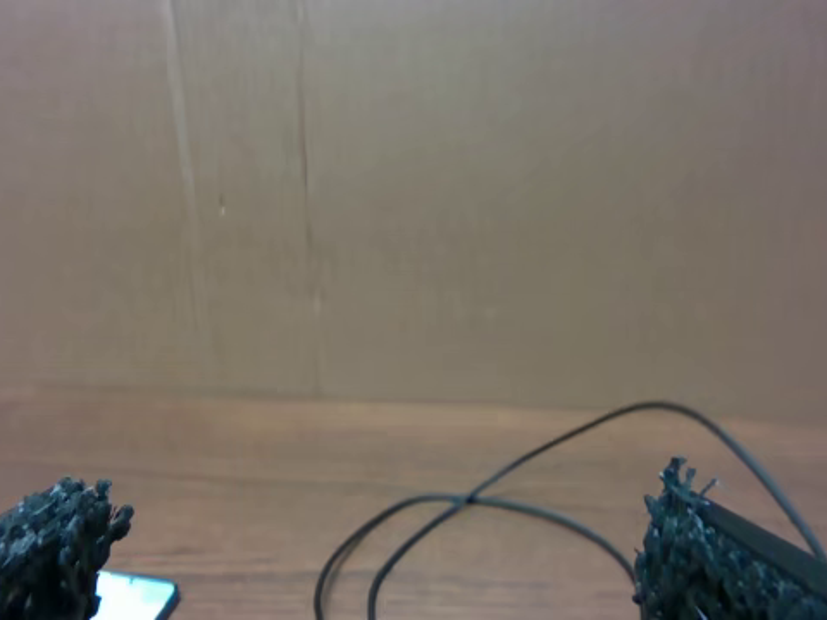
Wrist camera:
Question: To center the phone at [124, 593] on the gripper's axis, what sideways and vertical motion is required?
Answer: Go 181 millimeters left and 270 millimeters down.

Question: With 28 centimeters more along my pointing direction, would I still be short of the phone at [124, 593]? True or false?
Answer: False

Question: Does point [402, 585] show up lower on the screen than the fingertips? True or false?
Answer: True.

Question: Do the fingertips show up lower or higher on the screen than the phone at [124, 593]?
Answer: In the image, the fingertips appear higher than the phone at [124, 593].

